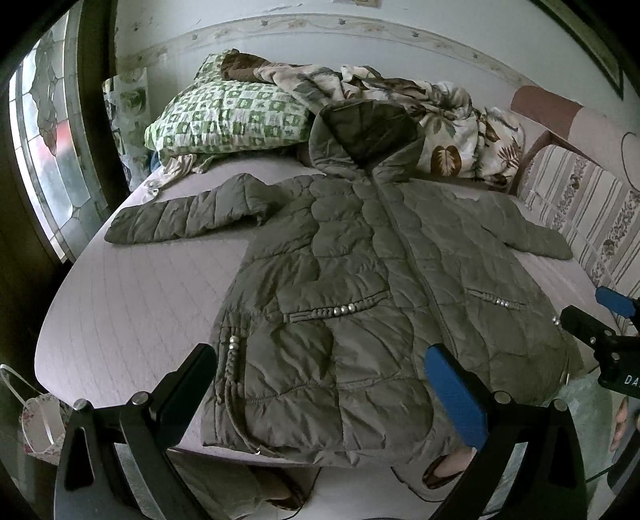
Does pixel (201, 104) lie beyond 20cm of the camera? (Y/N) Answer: Y.
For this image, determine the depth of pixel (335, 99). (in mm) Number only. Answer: 592
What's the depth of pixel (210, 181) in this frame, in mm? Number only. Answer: 588
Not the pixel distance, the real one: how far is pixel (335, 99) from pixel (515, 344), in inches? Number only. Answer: 28.9
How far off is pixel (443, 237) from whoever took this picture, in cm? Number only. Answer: 40.6
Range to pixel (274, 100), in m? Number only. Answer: 0.532
